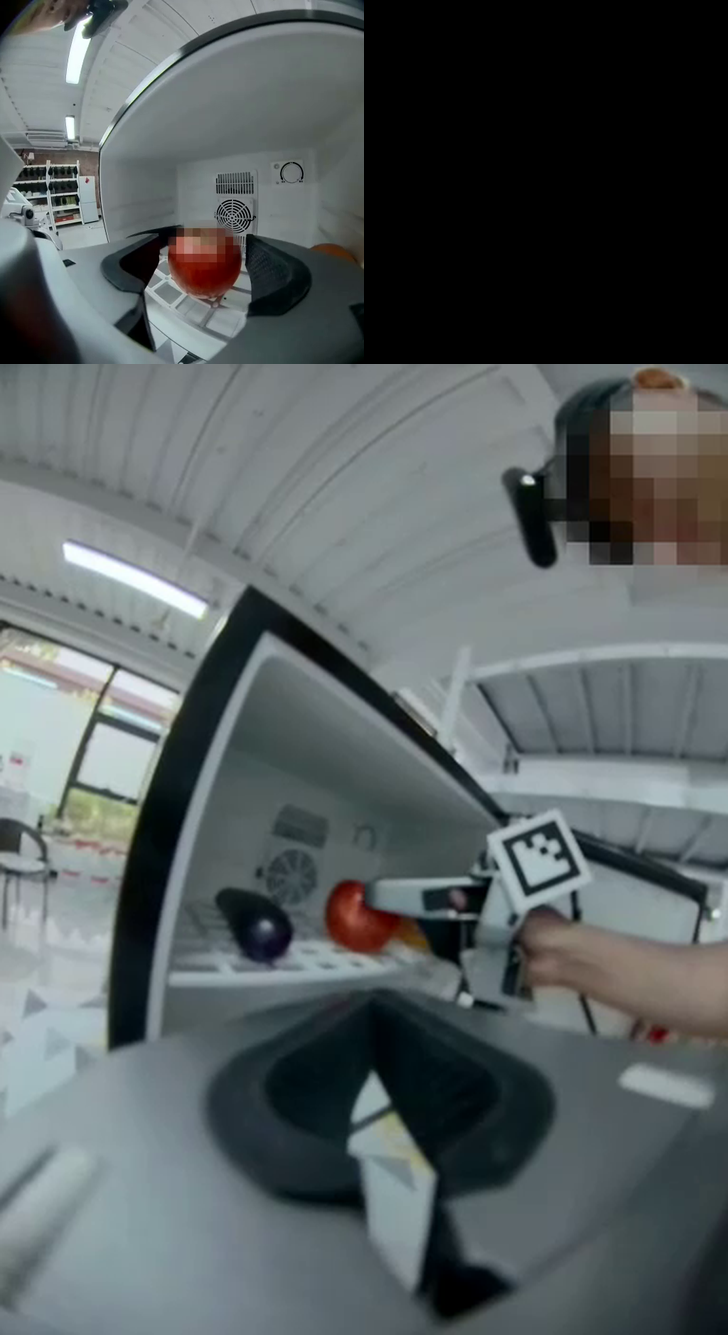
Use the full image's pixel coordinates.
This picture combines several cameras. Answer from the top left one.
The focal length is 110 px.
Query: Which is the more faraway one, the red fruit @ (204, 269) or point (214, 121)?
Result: Point (214, 121).
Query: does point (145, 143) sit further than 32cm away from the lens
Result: No.
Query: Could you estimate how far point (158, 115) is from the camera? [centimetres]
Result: 9.1cm.
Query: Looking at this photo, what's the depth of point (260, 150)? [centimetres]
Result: 16.4cm.
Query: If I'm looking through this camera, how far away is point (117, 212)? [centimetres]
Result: 20.8cm.
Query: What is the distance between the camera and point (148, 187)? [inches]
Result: 10.3in.
